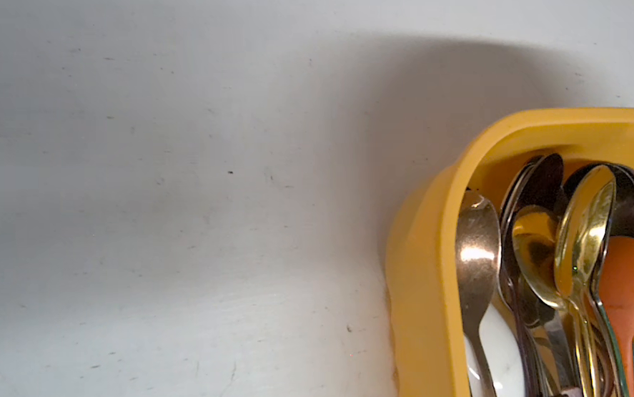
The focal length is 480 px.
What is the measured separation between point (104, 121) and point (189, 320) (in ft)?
0.241

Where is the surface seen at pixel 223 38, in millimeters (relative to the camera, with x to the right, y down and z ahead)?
(-36, -59, 202)

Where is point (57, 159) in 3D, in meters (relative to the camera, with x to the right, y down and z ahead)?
(-0.089, -0.012, 0.176)

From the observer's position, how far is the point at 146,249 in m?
0.180

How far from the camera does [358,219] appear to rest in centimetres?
21.0

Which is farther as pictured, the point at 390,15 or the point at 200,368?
the point at 390,15

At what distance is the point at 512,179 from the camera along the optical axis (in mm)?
210

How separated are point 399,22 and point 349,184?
0.257 feet

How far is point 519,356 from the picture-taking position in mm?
205

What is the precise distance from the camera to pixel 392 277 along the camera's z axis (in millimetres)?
193

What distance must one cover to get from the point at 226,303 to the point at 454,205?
9.4cm

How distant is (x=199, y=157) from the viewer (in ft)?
0.631

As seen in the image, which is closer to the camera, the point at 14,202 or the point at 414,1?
the point at 14,202

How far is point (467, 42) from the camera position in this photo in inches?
9.60

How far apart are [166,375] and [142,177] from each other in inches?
2.69

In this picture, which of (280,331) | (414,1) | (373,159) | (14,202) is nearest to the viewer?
(14,202)

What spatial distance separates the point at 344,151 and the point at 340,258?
0.144ft

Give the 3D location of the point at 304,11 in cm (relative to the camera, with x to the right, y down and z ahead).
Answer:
(-0.4, -7.5, 21.6)

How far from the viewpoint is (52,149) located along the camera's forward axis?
0.176 metres

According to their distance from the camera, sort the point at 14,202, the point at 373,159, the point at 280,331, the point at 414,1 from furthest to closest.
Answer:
the point at 414,1
the point at 373,159
the point at 280,331
the point at 14,202

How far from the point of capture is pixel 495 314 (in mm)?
202

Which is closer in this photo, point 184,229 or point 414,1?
point 184,229

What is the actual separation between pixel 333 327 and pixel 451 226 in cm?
7.6
